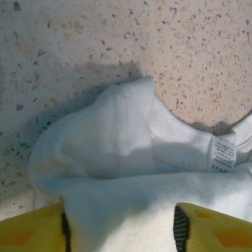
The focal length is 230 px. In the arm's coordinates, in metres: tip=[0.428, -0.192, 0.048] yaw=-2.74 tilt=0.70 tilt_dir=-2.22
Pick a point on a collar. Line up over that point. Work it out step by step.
Collar: pixel (180, 143)
Spot straight below the gripper: (116, 209)
Gap right in the image ≈ 0.062 m
Gap up in the image ≈ 0.018 m
Image right, in the arm's axes = (cos(yaw), sin(yaw)) = (cos(-2.74), sin(-2.74)) = (-0.920, -0.391)
Image up, in the arm's axes = (-sin(yaw), cos(yaw)) = (0.391, -0.920)
Move = gap right · image right + gap up · image up = 0.062 · (-0.920, -0.391) + 0.018 · (0.391, -0.920) = (-0.050, -0.041) m
Goal = tip + move = (0.428, -0.192) + (-0.050, -0.041) = (0.378, -0.233) m
Distance to move = √((-0.050)² + (-0.041)²) = 0.065 m
Lined up to begin with (within 0.02 m)? 0.065 ≥ 0.02, so no
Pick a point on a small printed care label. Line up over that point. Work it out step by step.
Small printed care label: pixel (222, 153)
Spot straight below the gripper: (116, 209)
Gap right in the image ≈ 0.102 m
Gap up in the image ≈ 0.007 m
Image right, in the arm's axes = (cos(yaw), sin(yaw)) = (cos(-2.74), sin(-2.74)) = (-0.920, -0.391)
Image up, in the arm's axes = (-sin(yaw), cos(yaw)) = (0.391, -0.920)
Move = gap right · image right + gap up · image up = 0.102 · (-0.920, -0.391) + 0.007 · (0.391, -0.920) = (-0.091, -0.046) m
Goal = tip + move = (0.428, -0.192) + (-0.091, -0.046) = (0.337, -0.238) m
Distance to move = √((-0.091)² + (-0.046)²) = 0.102 m
Lined up to begin with (within 0.02 m)? 0.102 ≥ 0.02, so no
